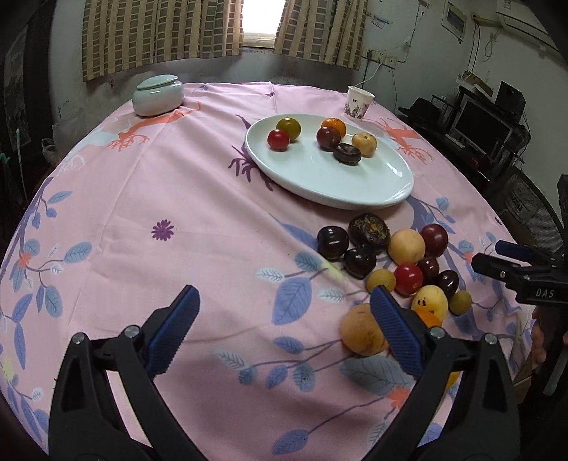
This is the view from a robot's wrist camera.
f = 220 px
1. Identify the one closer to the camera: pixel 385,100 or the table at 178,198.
table at 178,198
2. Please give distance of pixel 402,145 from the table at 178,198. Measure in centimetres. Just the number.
46.7
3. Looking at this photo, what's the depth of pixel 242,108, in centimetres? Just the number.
45.8
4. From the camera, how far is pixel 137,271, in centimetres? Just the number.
16.2
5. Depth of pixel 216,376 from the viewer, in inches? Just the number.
4.7
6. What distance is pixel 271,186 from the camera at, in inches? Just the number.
9.9
